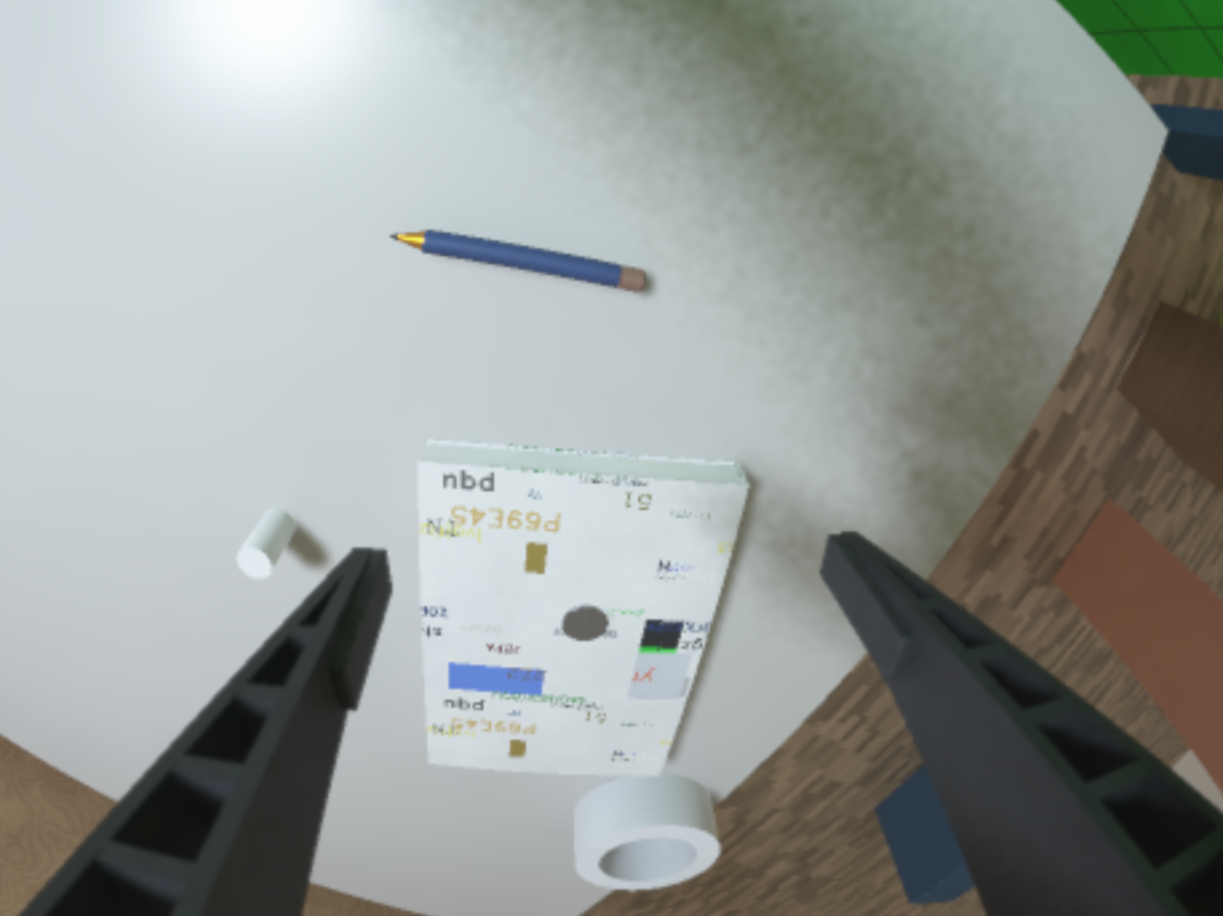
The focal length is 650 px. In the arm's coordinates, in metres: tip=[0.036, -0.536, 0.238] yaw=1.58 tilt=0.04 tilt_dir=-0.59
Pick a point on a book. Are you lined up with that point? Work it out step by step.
Book: pixel (556, 559)
Spot straight below the gripper: (572, 295)
Gap right in the picture ≈ -0.008 m
Gap up in the picture ≈ -0.127 m
Picture right, in the arm's axes = (cos(yaw), sin(yaw)) = (cos(1.58), sin(1.58)) = (-0.009, 1.000)
Picture up, in the arm's axes = (-sin(yaw), cos(yaw)) = (-1.000, -0.009)
Move = gap right · picture right + gap up · picture up = -0.008 · (-0.009, 1.000) + (-0.127) · (-1.000, -0.009) = (0.127, -0.007) m
Goal = tip + move = (0.036, -0.536) + (0.127, -0.007) = (0.163, -0.543) m
Length of the move = √(0.127² + (-0.007)²) = 0.127 m
Lined up (within 0.02 m)? 0.127 ≥ 0.02, so no
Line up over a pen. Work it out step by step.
Pen: pixel (524, 257)
Spot straight below the gripper: (572, 295)
Gap right in the picture ≈ -0.021 m
Gap up in the picture ≈ 0.020 m
Picture right, in the arm's axes = (cos(yaw), sin(yaw)) = (cos(1.58), sin(1.58)) = (-0.009, 1.000)
Picture up, in the arm's axes = (-sin(yaw), cos(yaw)) = (-1.000, -0.009)
Move = gap right · picture right + gap up · picture up = -0.021 · (-0.009, 1.000) + 0.020 · (-1.000, -0.009) = (-0.020, -0.021) m
Goal = tip + move = (0.036, -0.536) + (-0.020, -0.021) = (0.016, -0.557) m
Length of the move = √((-0.020)² + (-0.021)²) = 0.029 m
Lined up before moving (within 0.02 m)? 0.029 ≥ 0.02, so no
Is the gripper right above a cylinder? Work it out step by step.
Cylinder: pixel (265, 543)
Spot straight below the gripper: (572, 295)
Gap right in the picture ≈ -0.159 m
Gap up in the picture ≈ -0.116 m
Picture right, in the arm's axes = (cos(yaw), sin(yaw)) = (cos(1.58), sin(1.58)) = (-0.009, 1.000)
Picture up, in the arm's axes = (-sin(yaw), cos(yaw)) = (-1.000, -0.009)
Move = gap right · picture right + gap up · picture up = -0.159 · (-0.009, 1.000) + (-0.116) · (-1.000, -0.009) = (0.117, -0.158) m
Goal = tip + move = (0.036, -0.536) + (0.117, -0.158) = (0.153, -0.694) m
Length of the move = √(0.117² + (-0.158)²) = 0.197 m
Lined up (within 0.02 m)? 0.197 ≥ 0.02, so no
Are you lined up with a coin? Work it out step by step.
Coin: pixel (586, 623)
Spot straight below the gripper: (572, 295)
Gap right in the picture ≈ 0.007 m
Gap up in the picture ≈ -0.169 m
Picture right, in the arm's axes = (cos(yaw), sin(yaw)) = (cos(1.58), sin(1.58)) = (-0.009, 1.000)
Picture up, in the arm's axes = (-sin(yaw), cos(yaw)) = (-1.000, -0.009)
Move = gap right · picture right + gap up · picture up = 0.007 · (-0.009, 1.000) + (-0.169) · (-1.000, -0.009) = (0.169, 0.009) m
Goal = tip + move = (0.036, -0.536) + (0.169, 0.009) = (0.205, -0.527) m
Length of the move = √(0.169² + 0.009²) = 0.169 m
Lined up (within 0.02 m)? 0.169 ≥ 0.02, so no
